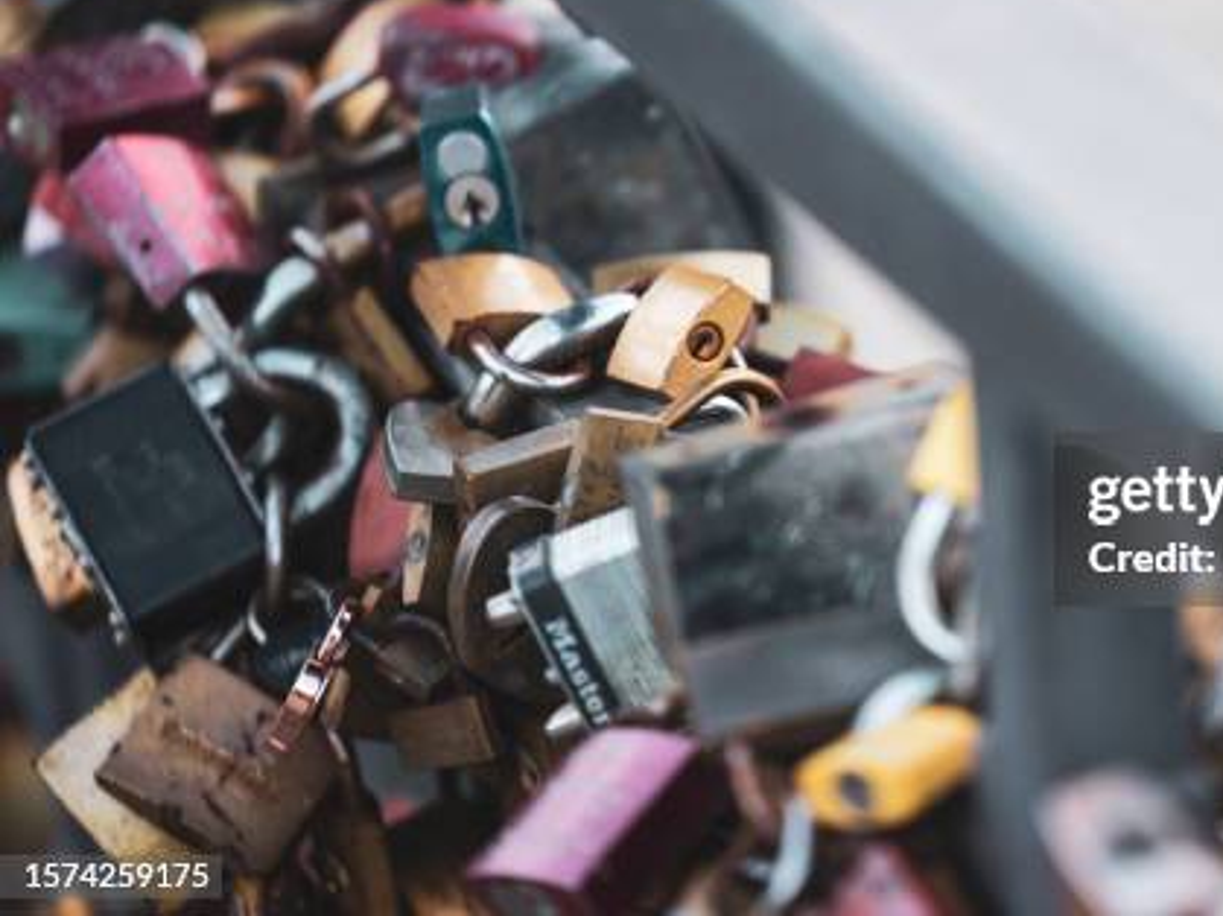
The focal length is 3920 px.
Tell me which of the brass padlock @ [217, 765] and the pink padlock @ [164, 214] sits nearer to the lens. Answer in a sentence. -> Looking at the brass padlock @ [217, 765] and the pink padlock @ [164, 214], what sits nearer the lens is the brass padlock.
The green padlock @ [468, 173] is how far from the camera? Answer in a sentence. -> From the viewpoint of this photo, the green padlock @ [468, 173] is 90.0 centimetres away.
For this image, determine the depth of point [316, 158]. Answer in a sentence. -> Along the camera's viewing axis, point [316, 158] is 101.2 centimetres out.
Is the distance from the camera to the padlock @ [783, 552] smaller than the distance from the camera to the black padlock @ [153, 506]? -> Yep
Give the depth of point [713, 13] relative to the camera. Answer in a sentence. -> Point [713, 13] appears at a camera distance of 66.2 centimetres.
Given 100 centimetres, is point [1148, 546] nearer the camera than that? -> Yep
